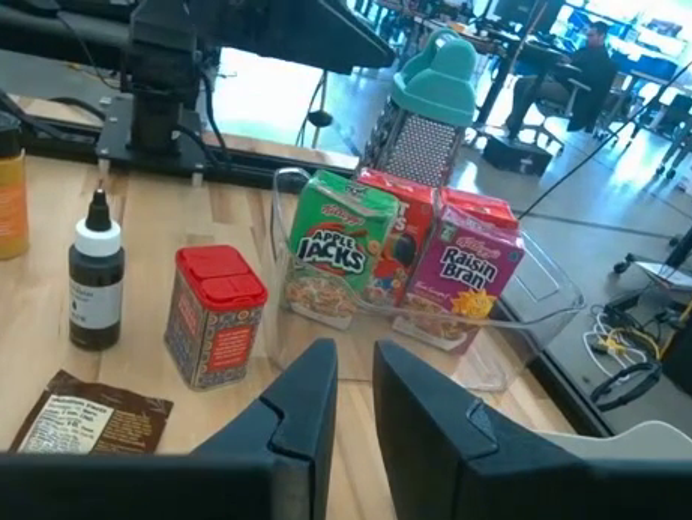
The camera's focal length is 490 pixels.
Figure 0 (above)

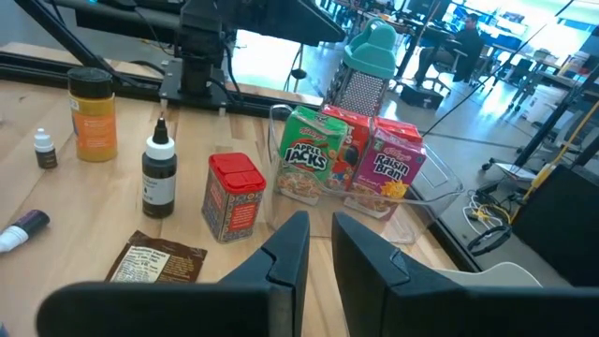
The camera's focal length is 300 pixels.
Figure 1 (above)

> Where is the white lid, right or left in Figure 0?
left
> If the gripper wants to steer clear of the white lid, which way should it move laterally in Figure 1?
right
